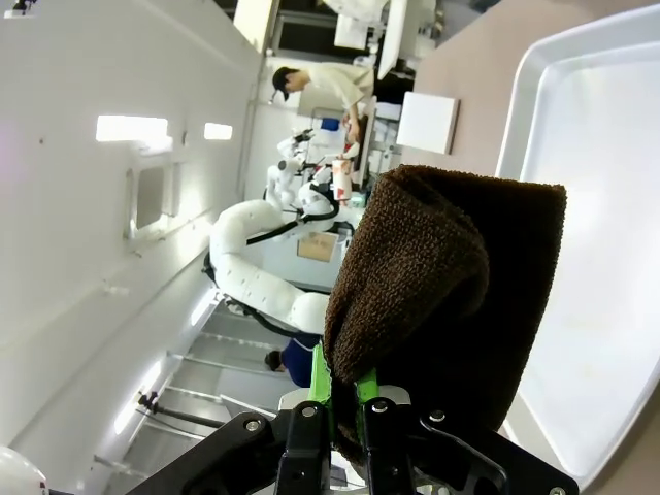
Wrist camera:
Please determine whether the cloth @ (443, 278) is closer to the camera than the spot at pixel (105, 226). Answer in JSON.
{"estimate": true}
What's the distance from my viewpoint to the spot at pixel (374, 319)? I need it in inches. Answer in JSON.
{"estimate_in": 4.4}
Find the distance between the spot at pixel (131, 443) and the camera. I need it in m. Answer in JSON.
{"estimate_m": 2.770}
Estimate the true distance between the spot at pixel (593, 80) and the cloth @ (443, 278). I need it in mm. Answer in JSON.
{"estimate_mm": 299}
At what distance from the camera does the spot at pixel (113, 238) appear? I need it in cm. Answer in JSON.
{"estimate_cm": 248.4}
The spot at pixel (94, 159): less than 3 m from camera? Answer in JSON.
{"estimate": true}
